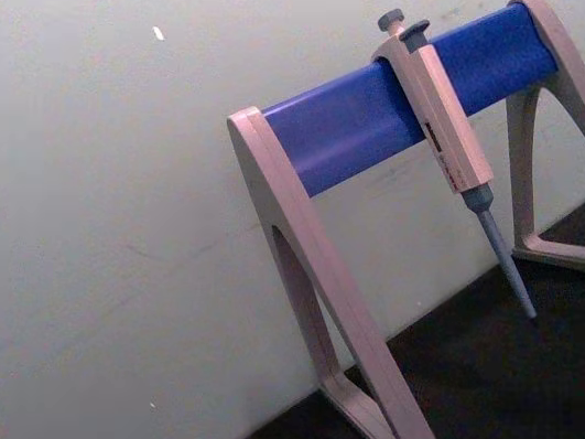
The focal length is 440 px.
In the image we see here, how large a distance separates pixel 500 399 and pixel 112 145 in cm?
32.2

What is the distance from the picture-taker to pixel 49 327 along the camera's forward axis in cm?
35.2

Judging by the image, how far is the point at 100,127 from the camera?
1.095 feet

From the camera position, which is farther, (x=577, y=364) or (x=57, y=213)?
(x=57, y=213)

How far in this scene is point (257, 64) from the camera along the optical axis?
1.186 feet

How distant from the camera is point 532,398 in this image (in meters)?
0.249

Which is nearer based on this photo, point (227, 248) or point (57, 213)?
point (57, 213)

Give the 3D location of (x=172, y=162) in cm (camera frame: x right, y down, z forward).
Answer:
(-9.9, -4.7, 35.6)

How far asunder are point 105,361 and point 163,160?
0.589 feet

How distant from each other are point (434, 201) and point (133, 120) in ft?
0.962

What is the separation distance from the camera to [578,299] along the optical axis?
0.297 meters

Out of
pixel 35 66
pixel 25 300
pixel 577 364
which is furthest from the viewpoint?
pixel 25 300

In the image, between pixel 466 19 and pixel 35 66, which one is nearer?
pixel 35 66

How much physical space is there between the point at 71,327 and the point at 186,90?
21.6 centimetres

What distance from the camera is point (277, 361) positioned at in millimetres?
421

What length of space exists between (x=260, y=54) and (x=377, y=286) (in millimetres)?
243

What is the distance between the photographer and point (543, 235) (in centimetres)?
37.6

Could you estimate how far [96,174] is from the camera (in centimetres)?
34.0

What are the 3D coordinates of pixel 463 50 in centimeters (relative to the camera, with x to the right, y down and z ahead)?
(8.5, -8.4, 21.3)

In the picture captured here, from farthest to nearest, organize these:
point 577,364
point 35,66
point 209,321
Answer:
point 209,321 > point 35,66 > point 577,364

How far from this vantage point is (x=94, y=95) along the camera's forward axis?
32.7cm

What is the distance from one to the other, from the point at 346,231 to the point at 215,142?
14.7cm

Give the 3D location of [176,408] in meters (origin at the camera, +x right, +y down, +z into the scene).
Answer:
(-0.106, 0.174, 0.400)
